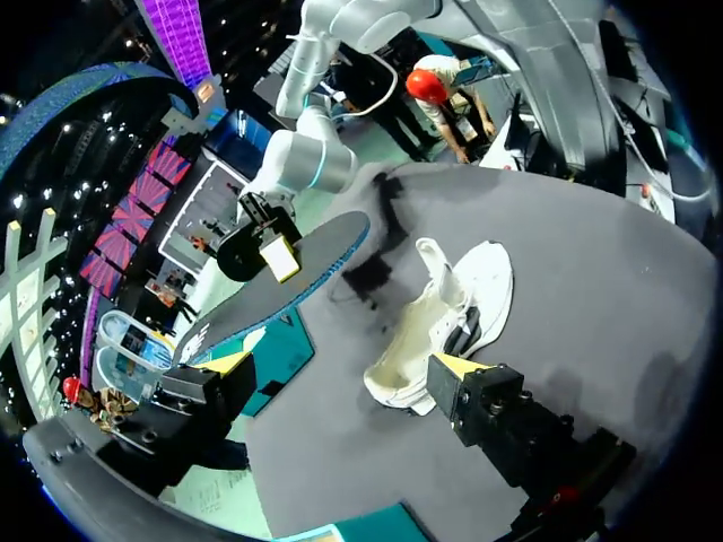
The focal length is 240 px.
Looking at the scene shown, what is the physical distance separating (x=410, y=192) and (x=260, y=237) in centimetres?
51.0

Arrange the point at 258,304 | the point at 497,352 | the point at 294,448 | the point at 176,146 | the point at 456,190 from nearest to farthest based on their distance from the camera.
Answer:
the point at 258,304, the point at 497,352, the point at 294,448, the point at 456,190, the point at 176,146

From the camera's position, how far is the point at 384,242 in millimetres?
605

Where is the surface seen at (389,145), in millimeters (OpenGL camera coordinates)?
(485, 1685, -2876)

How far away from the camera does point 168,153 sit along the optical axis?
3897mm

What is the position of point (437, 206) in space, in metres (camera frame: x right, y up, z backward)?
(0.204, 0.155, -0.536)

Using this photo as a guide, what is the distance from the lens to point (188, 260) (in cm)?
503.6

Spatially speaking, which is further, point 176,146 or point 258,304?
point 176,146

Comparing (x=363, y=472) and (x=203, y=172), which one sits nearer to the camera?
(x=363, y=472)

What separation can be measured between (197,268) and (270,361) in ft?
19.90

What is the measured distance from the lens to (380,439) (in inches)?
12.59

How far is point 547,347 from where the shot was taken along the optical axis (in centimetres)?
23.0

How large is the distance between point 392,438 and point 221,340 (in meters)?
0.30

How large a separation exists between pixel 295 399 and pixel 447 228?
0.52 m

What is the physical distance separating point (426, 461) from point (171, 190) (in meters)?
6.41

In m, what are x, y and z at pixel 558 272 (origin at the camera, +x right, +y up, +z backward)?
(0.312, -0.003, -0.263)

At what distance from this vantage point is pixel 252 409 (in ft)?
1.72

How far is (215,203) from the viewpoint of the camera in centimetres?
502.2

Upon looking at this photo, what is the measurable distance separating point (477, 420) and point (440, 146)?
8.387 feet

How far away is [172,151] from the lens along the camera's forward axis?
393.0cm

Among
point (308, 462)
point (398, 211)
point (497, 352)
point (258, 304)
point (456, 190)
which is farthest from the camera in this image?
point (398, 211)

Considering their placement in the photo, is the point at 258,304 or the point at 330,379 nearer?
the point at 258,304

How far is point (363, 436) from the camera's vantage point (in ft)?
1.12
